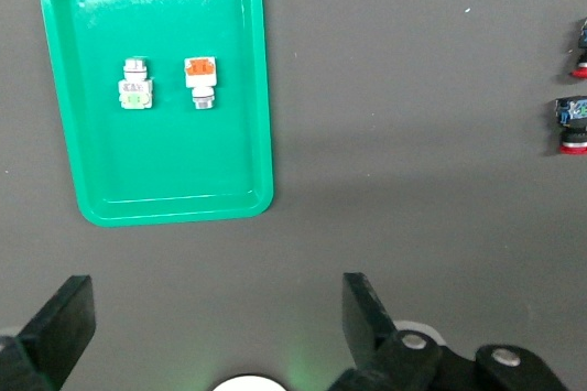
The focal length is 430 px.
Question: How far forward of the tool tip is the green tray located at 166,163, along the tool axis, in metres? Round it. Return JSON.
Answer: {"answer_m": 0.43}

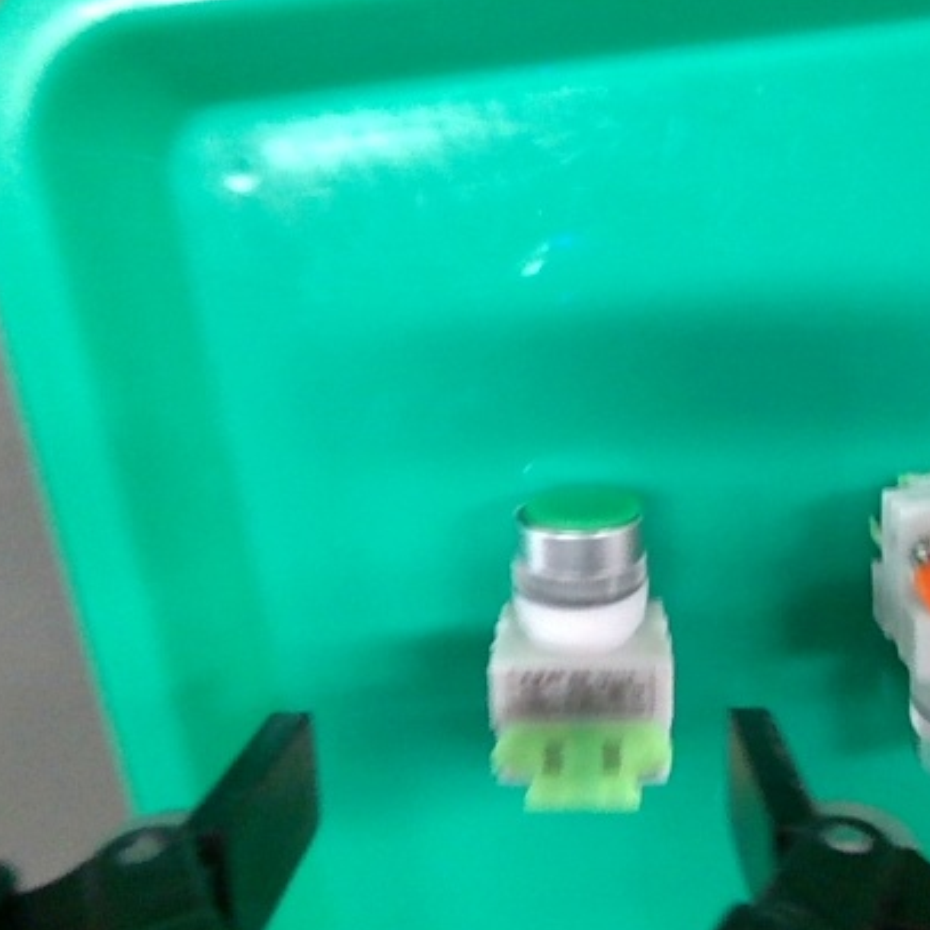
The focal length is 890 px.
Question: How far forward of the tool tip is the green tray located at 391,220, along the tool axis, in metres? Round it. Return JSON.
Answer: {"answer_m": 0.03}

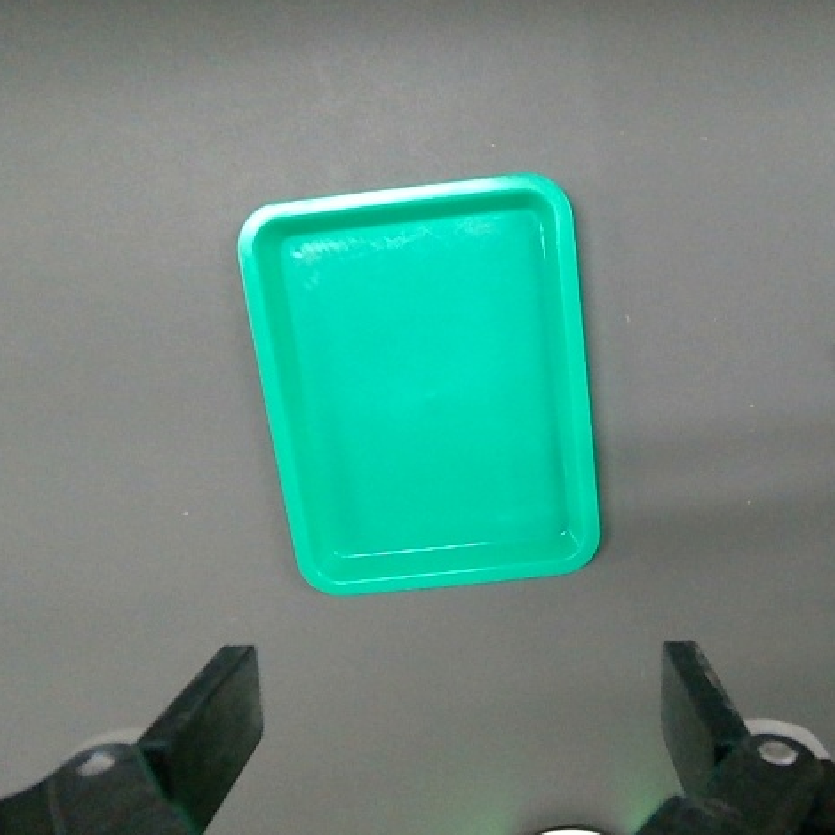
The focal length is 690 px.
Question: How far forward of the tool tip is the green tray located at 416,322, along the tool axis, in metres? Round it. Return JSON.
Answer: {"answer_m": 0.43}

